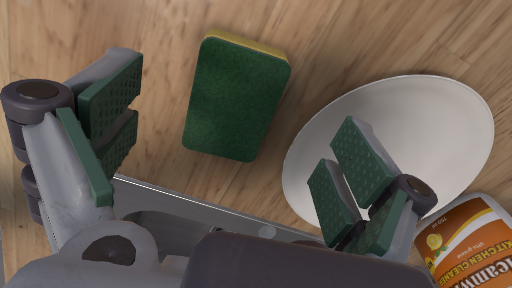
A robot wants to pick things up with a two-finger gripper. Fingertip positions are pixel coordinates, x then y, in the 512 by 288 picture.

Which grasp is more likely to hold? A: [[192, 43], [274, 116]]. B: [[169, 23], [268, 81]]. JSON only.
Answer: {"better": "A", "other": "finger_hits_object"}

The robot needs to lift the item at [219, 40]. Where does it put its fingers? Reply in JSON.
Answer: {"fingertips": [[181, 81], [281, 109]]}

